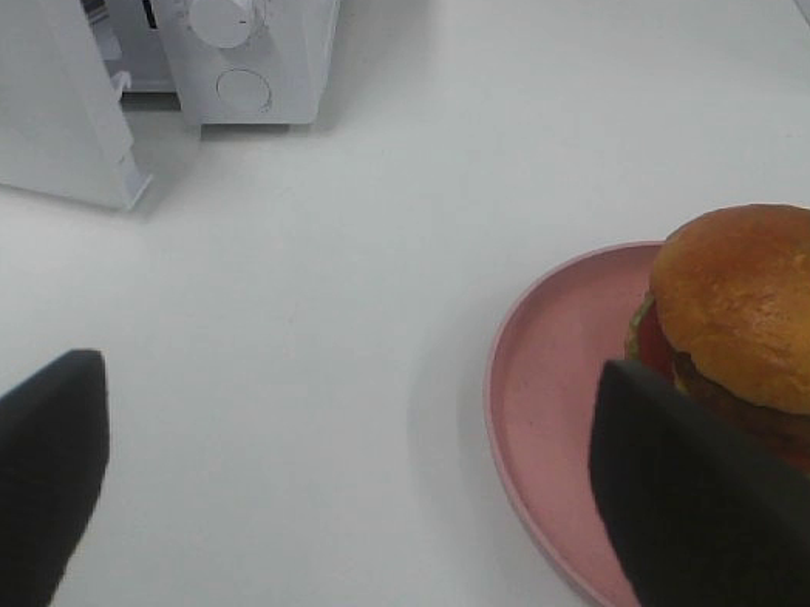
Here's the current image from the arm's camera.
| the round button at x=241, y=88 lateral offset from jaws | 68 mm left. |
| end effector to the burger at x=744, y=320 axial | 133 mm. |
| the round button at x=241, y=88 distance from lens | 509 mm. |
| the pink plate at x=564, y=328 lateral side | Right. |
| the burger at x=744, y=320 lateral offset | 136 mm right. |
